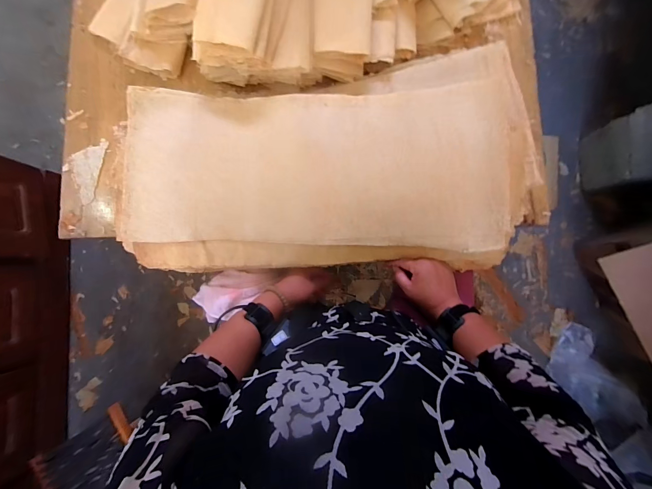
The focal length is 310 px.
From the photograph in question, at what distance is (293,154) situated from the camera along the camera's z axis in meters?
0.56

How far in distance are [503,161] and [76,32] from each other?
3.027ft

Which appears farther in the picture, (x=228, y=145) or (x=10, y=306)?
(x=10, y=306)

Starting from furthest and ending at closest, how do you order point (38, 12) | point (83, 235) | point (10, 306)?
point (38, 12), point (10, 306), point (83, 235)

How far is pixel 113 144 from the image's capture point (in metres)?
0.67

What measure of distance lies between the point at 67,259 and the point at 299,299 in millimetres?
1033

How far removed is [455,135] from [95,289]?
128.9cm

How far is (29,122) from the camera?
1.23 meters

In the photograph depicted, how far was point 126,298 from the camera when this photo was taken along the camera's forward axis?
1.13m

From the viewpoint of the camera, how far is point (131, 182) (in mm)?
555

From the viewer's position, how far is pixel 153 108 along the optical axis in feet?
1.85

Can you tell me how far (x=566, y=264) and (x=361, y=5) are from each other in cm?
105.3

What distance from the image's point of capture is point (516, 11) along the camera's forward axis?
0.65 m

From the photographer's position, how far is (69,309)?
3.726 ft

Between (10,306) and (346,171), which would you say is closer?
(346,171)

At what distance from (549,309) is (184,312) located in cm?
126.4

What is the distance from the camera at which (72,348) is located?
1.14 meters

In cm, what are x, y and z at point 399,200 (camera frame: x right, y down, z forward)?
(13.0, -7.7, 55.1)

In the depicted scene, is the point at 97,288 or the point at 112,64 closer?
the point at 112,64

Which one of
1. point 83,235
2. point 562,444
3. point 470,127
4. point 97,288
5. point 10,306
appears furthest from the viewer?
point 97,288

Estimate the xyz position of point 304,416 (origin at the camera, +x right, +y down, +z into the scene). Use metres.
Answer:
(-0.018, 0.142, 0.258)

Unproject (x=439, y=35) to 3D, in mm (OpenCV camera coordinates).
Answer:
(233, -429, 642)

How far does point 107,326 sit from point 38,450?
0.40m
